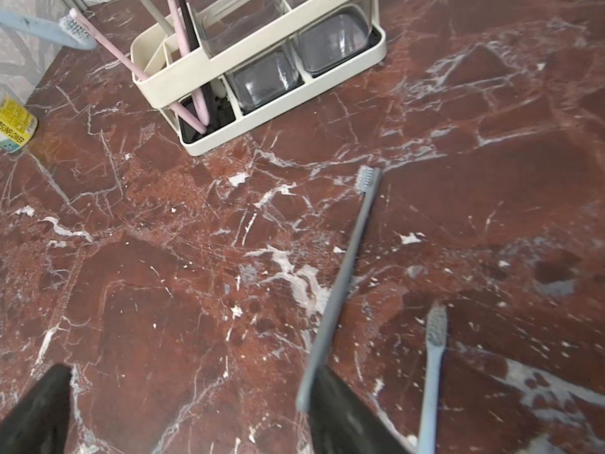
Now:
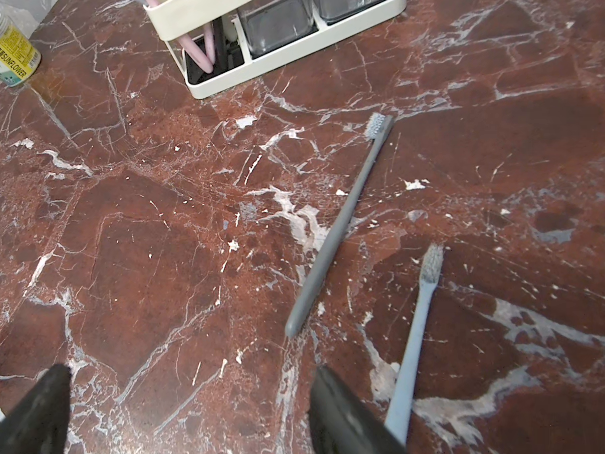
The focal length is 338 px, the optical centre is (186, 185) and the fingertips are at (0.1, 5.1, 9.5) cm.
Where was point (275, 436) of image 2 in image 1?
out of view
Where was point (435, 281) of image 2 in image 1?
[443, 344]
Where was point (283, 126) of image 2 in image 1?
[275, 182]
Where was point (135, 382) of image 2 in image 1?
out of view
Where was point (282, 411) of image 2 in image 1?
out of view
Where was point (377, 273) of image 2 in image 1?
[383, 336]
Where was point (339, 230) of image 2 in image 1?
[341, 291]
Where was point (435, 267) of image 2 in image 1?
[440, 330]
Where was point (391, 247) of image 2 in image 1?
[394, 306]
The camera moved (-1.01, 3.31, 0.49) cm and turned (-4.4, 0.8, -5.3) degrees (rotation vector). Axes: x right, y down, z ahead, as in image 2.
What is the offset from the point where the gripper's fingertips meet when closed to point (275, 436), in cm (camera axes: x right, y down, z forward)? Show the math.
Same point in image 1: out of view, so can't triangulate
Estimated depth ≈ 21.8 cm
Right of the camera ≈ 5.8 cm
Down from the camera ≈ 15.1 cm
From the fingertips = (right, down, depth) − fingertips = (5.8, 15.1, 21.8) − (0.1, 5.1, 9.5) = (5.7, 10.0, 12.3) cm
Would closing now pinch that exact spot? no
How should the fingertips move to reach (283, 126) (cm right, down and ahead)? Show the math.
Same point in image 1: (275, 182)
Lens distortion: small, but non-square pixels can throw off triangulation
Estimated depth ≈ 32.6 cm
Right of the camera ≈ 9.4 cm
Down from the camera ≈ -5.4 cm
From the fingertips = (right, down, depth) − fingertips = (9.4, -5.4, 32.6) − (0.1, 5.1, 9.5) = (9.3, -10.5, 23.1) cm
Would closing now pinch that exact spot? no
